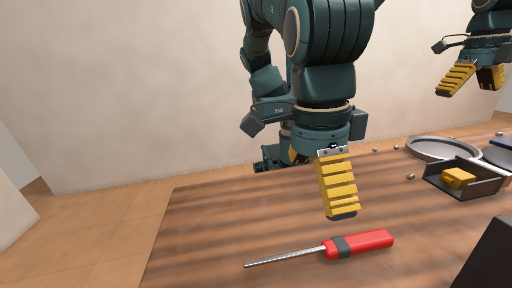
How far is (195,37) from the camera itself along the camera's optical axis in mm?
1519

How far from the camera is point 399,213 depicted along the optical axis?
0.444m

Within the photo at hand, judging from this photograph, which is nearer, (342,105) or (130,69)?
(342,105)

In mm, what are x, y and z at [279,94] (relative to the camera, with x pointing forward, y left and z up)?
(820, -102, 215)

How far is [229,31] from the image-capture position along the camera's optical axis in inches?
60.68

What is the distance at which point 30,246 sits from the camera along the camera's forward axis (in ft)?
4.442

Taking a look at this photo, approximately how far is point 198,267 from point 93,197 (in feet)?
6.698

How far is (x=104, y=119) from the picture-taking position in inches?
65.23

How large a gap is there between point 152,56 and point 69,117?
2.930 ft

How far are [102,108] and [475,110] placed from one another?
4.081 metres

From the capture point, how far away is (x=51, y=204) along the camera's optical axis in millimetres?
1767

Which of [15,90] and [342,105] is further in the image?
[15,90]

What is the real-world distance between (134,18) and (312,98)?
5.845ft

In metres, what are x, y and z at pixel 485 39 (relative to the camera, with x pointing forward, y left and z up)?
(0.386, -0.468, 0.213)

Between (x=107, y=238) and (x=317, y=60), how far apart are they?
1789 mm

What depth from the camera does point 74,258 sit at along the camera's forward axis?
1.233 meters

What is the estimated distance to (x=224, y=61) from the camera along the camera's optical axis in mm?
1627

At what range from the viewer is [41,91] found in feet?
4.902

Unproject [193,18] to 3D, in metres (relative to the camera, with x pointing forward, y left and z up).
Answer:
(1.465, 0.484, 0.972)

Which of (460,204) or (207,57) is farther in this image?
(207,57)

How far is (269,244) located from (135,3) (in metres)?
1.807

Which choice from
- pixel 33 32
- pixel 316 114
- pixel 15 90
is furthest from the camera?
pixel 15 90

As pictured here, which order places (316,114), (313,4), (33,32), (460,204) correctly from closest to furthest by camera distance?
(313,4) → (316,114) → (460,204) → (33,32)
